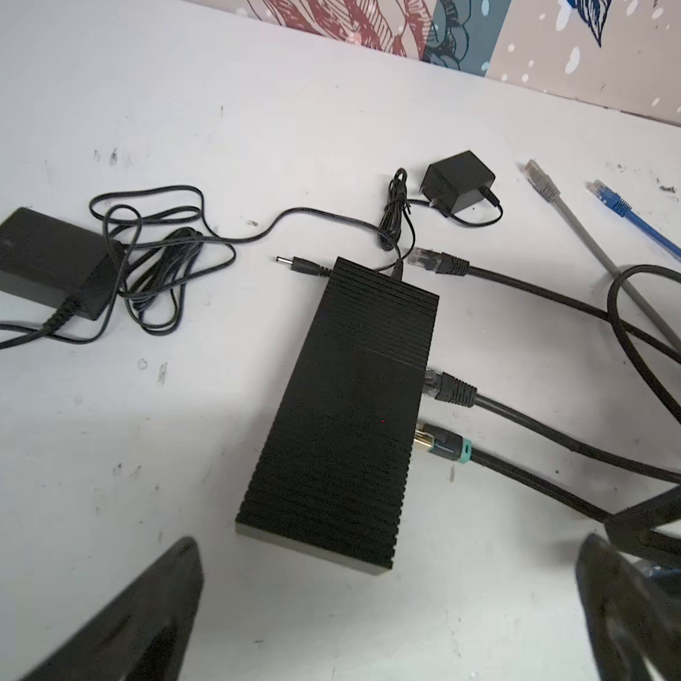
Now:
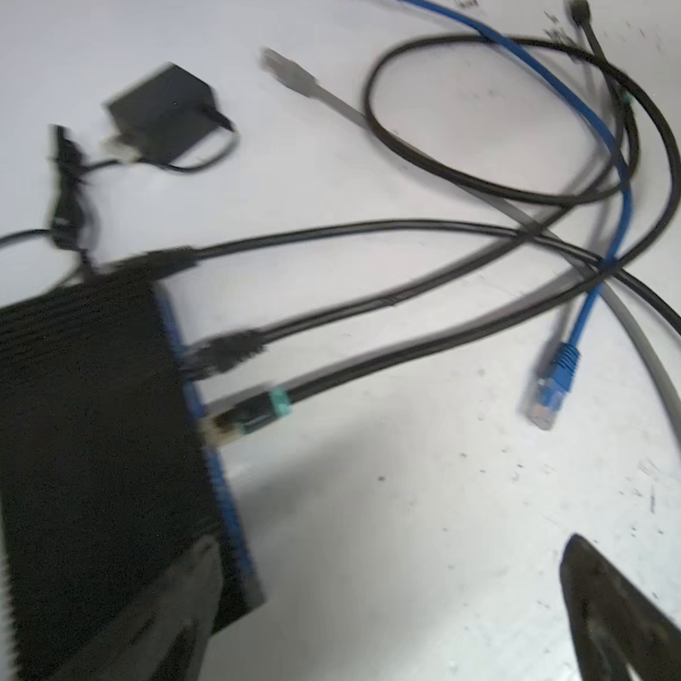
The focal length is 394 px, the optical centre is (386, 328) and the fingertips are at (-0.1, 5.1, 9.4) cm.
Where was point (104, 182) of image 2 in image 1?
[414, 212]
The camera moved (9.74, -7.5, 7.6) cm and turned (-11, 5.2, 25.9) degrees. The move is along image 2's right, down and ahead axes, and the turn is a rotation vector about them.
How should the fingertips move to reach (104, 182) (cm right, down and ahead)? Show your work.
Same point in image 1: (414, 212)
Lens distortion: small
Corrected for the turn = (414, 212) rotated by (11, -5.2, -25.9) degrees = (304, 133)
Parallax in x = 304 - 104 = 200 px
Pixels from centre = 304 - 386 = -82 px
Depth = (focal length · move right - pixels from centre · move ahead) / parallax = (394 · 9.74 - (-82) · 7.6) / 200 = (3837.56 - (-623.2)) / 200 = 4460.76 / 200 = 22.3 cm
Right of the camera ≈ -16.0 cm
Down from the camera ≈ -7.7 cm
From the fingertips = (right, down, depth) - fingertips = (-16.0, -7.7, 22.3) - (-0.1, 5.1, 9.4) = (-15.9, -12.8, 12.9) cm
Between the fingers? no
